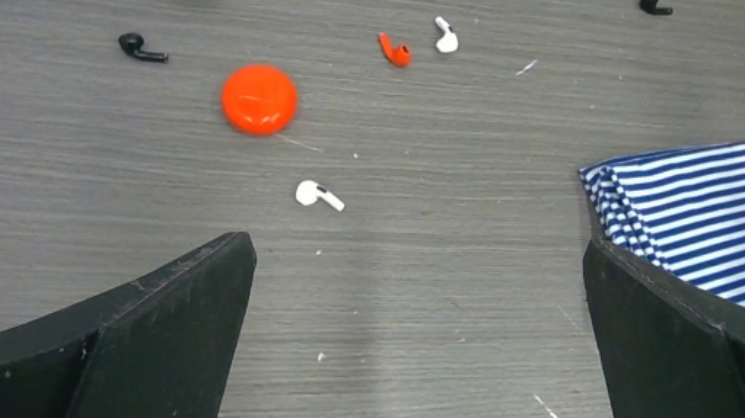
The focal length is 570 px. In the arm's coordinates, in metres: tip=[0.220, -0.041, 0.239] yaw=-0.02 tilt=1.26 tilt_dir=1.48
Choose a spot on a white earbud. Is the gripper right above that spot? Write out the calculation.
White earbud: pixel (309, 190)
Going straight down, the gripper lands at: (338, 336)
Error right in the picture: about -0.025 m
Error up in the picture: about 0.091 m
Picture right, in the arm's axes = (cos(yaw), sin(yaw)) = (cos(-0.02), sin(-0.02)) = (1.000, -0.020)
Picture up, in the arm's axes = (-sin(yaw), cos(yaw)) = (0.020, 1.000)
Move = error right * picture right + error up * picture up = -0.025 * (1.000, -0.020) + 0.091 * (0.020, 1.000) = (-0.023, 0.091) m
Target = tip + move = (0.220, -0.041) + (-0.023, 0.091) = (0.197, 0.050) m
Length of the move = sqrt((-0.023)^2 + 0.091^2) = 0.094 m
Lined up (within 0.02 m)? 0.094 >= 0.02, so no
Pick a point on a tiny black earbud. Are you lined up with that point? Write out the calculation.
Tiny black earbud: pixel (130, 41)
Going straight down, the gripper lands at: (338, 336)
Error right in the picture: about -0.151 m
Error up in the picture: about 0.183 m
Picture right, in the arm's axes = (cos(yaw), sin(yaw)) = (cos(-0.02), sin(-0.02)) = (1.000, -0.020)
Picture up, in the arm's axes = (-sin(yaw), cos(yaw)) = (0.020, 1.000)
Move = error right * picture right + error up * picture up = -0.151 * (1.000, -0.020) + 0.183 * (0.020, 1.000) = (-0.147, 0.186) m
Target = tip + move = (0.220, -0.041) + (-0.147, 0.186) = (0.073, 0.145) m
Length of the move = sqrt((-0.147)^2 + 0.186^2) = 0.237 m
Lined up (within 0.02 m)? 0.237 >= 0.02, so no
